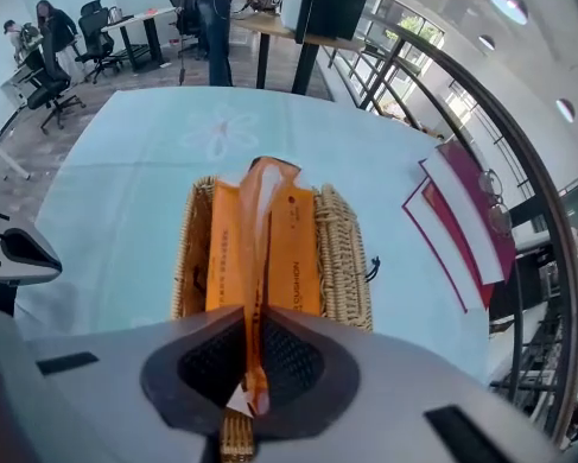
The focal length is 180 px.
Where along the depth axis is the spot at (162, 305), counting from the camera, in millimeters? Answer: 179mm
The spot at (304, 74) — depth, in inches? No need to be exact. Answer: 41in
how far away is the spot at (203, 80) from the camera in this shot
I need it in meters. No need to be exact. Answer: 1.46m
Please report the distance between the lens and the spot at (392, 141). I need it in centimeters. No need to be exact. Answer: 39cm
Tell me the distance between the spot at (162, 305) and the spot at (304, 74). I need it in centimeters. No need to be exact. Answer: 154cm
